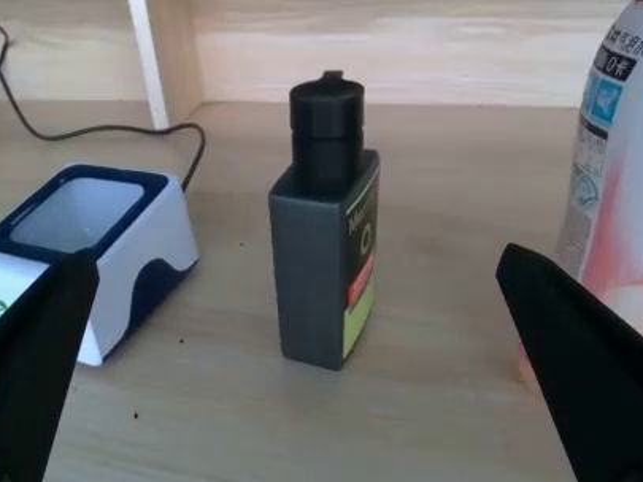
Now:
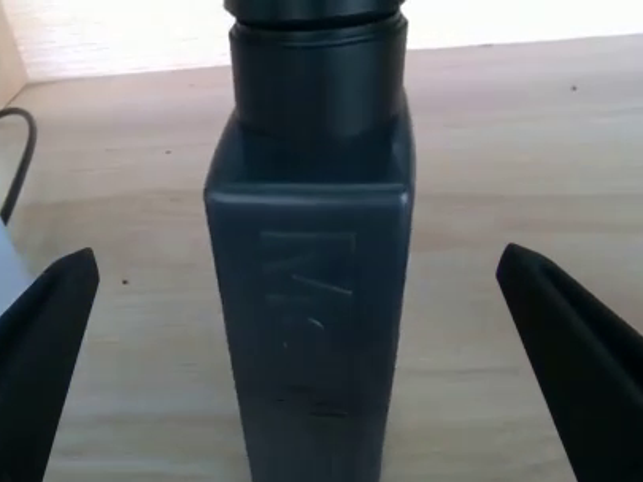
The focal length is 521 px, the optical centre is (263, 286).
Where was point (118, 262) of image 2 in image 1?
[239, 232]
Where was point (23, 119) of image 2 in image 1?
[197, 131]
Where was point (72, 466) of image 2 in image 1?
[196, 328]
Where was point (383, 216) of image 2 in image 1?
[326, 212]
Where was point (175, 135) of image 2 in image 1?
hidden
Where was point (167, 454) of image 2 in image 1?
[244, 331]
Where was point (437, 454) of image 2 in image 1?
[387, 356]
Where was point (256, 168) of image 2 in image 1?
[286, 188]
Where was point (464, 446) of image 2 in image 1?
[404, 356]
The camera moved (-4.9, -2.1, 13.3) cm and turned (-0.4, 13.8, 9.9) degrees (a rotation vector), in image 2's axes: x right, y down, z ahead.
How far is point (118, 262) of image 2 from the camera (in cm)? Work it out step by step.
Match in image 1: (239, 232)
Lens distortion: small
With the camera's turn undone = (239, 232) rotated by (0.4, -13.8, -9.9) degrees = (100, 242)
Disparity in y = 242 − 262 = -20 px
Pixels from centre = 242 − 286 = -44 px
Depth = (focal length × move down − pixels from centre × move ahead) ÷ disparity = (521 × (-2.1) − (-44) × 13.3) ÷ (-20) = (-1094.1 − (-585.2)) ÷ (-20) = -508.9 ÷ (-20) = 25.4 cm
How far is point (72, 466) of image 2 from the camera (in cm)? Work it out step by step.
Match in image 1: (196, 328)
Lens distortion: small
With the camera's turn undone = (196, 328) rotated by (0.4, -13.8, -9.9) degrees = (71, 350)
Disparity in y = 350 − 466 = -116 px
Pixels from centre = 350 − 286 = 64 px
Depth = (focal length × move down − pixels from centre × move ahead) ÷ disparity = (521 × (-2.1) − 64 × 13.3) ÷ (-116) = (-1094.1 − 851.2) ÷ (-116) = -1945.3 ÷ (-116) = 16.8 cm
